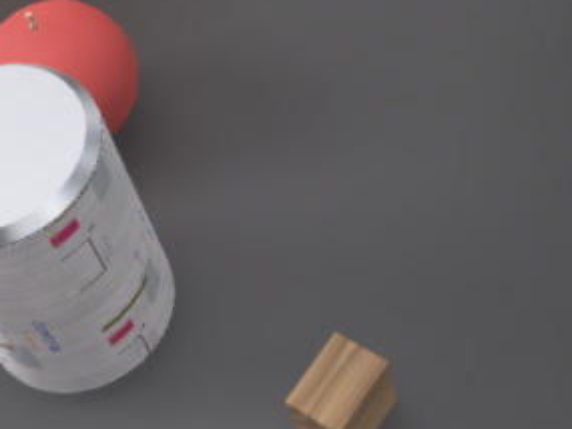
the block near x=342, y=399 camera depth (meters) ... 0.419
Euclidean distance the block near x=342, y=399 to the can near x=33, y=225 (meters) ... 0.117
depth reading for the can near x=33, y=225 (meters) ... 0.380
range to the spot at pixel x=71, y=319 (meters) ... 0.423
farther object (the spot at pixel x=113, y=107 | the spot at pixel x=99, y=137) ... spot at pixel x=113, y=107
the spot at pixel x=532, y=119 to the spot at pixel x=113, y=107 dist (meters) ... 0.166
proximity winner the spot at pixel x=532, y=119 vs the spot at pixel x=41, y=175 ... spot at pixel x=41, y=175
